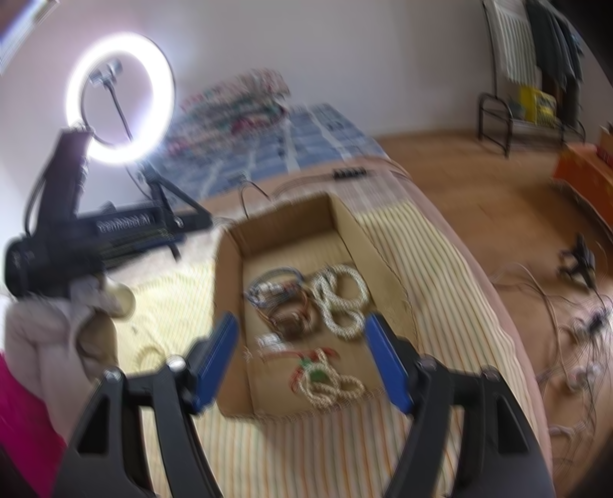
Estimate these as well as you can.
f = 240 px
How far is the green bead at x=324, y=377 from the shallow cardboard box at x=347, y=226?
18.3 centimeters

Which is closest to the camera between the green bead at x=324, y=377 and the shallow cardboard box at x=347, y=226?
The green bead

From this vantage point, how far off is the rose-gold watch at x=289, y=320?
24.0 centimeters

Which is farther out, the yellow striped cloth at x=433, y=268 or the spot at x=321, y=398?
The yellow striped cloth at x=433, y=268

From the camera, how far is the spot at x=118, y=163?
33.1 centimeters

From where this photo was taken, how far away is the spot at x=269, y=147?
83.1 centimeters

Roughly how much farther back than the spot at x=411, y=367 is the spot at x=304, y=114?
109.7 centimeters

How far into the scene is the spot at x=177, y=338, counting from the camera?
28.4 centimeters

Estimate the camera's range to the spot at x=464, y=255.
28.0 centimeters

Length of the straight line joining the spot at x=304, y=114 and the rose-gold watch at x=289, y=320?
126.7 centimeters

